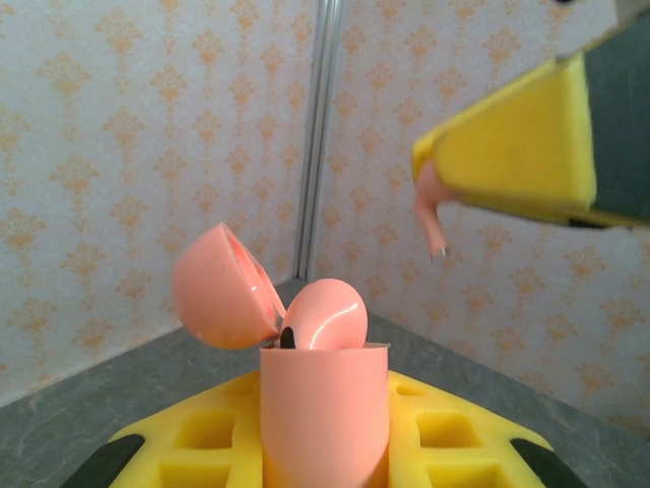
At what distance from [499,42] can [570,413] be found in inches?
23.57

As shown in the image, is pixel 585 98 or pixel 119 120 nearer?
pixel 585 98

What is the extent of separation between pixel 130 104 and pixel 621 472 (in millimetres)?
832

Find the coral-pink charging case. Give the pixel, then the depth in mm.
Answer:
(325, 407), 64 mm

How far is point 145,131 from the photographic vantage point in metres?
0.586

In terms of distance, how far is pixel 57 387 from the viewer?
55.1 cm

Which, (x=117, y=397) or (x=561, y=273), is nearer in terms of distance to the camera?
(x=117, y=397)

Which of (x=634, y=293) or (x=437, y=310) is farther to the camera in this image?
(x=437, y=310)

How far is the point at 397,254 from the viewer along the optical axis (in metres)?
0.834

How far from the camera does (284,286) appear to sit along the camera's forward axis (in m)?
0.913

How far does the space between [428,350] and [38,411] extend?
0.608m

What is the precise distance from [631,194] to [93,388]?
0.644 m

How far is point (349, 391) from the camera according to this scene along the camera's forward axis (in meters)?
0.065

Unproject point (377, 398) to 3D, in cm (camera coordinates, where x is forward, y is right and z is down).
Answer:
(6.8, 1.0, 2.6)

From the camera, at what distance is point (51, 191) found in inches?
20.08

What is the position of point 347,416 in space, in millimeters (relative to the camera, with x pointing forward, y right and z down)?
(64, 4, 28)

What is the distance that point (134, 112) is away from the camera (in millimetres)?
563

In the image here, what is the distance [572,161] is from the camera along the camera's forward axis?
0.094 meters
